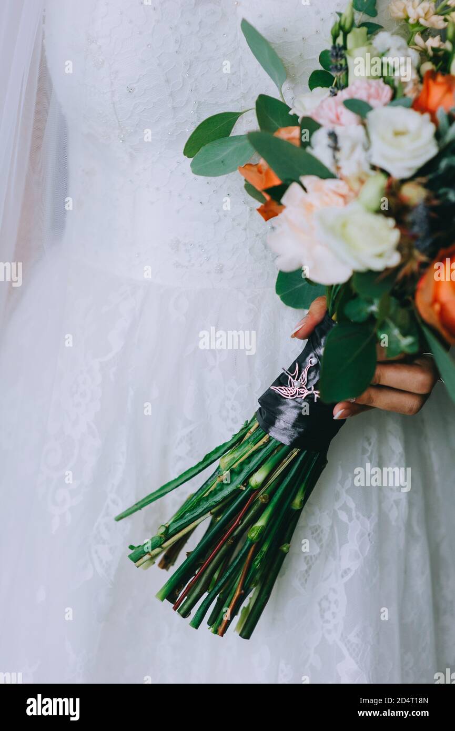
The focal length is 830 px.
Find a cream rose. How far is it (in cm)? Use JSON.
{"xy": [303, 230], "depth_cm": 55.7}
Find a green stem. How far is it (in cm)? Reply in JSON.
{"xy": [186, 474], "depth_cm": 72.9}
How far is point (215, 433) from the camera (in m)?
0.76
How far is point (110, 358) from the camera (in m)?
0.76
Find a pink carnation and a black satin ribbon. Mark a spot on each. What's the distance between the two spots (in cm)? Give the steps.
Pink carnation: pixel (354, 91), depth ≈ 58.2 cm
Black satin ribbon: pixel (292, 401), depth ≈ 69.5 cm
Difference in the image plane ≈ 22.5 cm
Depth difference = 69.5 - 58.2 = 11.3 cm
Straight-line distance = √(difference in the image plane² + depth difference²) = √(22.5² + 11.3²) = 25.2 cm
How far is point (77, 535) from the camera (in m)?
0.73
